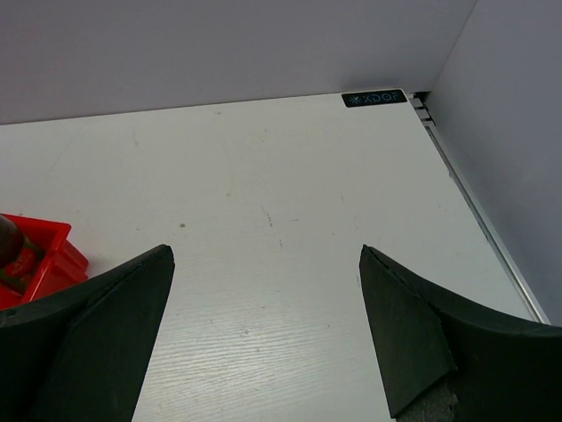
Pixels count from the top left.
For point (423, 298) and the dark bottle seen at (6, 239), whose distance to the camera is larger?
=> dark bottle seen at (6, 239)
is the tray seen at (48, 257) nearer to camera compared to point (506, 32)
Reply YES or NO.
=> YES
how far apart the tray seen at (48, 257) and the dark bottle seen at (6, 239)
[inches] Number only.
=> 1.4
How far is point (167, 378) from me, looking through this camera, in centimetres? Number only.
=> 35.0
